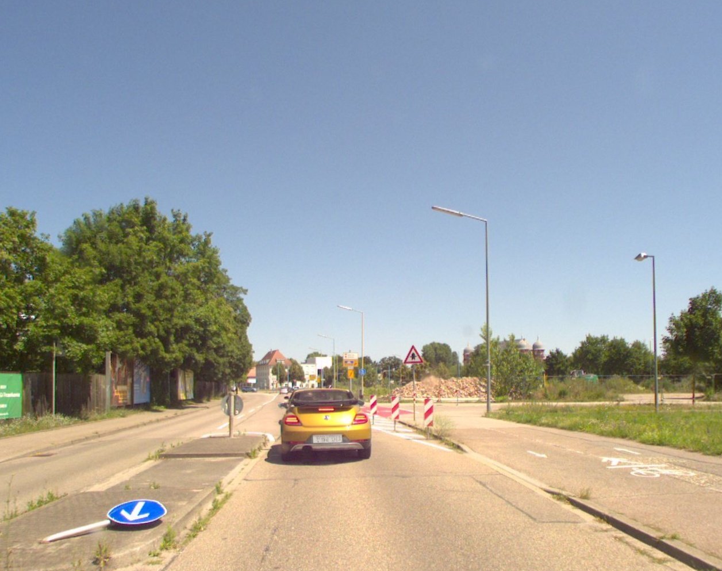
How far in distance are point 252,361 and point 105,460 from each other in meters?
54.7

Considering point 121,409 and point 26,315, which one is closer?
point 26,315

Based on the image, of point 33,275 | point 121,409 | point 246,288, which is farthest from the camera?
point 246,288

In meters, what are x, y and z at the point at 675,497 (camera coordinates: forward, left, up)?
(6.47, -3.79, -2.52)

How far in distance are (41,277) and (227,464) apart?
14.8 metres

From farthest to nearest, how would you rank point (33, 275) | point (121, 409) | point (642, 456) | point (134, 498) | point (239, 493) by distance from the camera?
point (121, 409) → point (33, 275) → point (642, 456) → point (239, 493) → point (134, 498)

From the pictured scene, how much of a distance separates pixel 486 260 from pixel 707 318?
14.9 m

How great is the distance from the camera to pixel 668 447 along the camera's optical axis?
1112 cm

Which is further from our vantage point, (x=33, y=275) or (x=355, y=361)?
(x=355, y=361)

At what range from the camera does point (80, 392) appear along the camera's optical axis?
23.1 meters

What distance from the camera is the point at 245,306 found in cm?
6669

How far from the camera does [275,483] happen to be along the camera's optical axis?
826 centimetres

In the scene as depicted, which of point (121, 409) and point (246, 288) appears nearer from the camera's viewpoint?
point (121, 409)

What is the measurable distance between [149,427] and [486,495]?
17.3 meters

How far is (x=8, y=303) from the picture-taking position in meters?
18.9

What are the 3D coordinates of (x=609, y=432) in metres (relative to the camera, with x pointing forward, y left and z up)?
(13.76, -6.24, -3.67)

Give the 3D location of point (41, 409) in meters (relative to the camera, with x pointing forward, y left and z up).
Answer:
(20.16, 12.02, -4.56)

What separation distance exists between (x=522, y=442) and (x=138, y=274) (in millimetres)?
23467

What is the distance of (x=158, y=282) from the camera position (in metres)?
30.2

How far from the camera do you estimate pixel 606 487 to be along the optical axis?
7.16 metres

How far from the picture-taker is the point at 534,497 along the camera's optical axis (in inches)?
271

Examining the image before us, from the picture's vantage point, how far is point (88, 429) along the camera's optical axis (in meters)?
18.8

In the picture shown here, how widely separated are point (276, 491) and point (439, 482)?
246cm
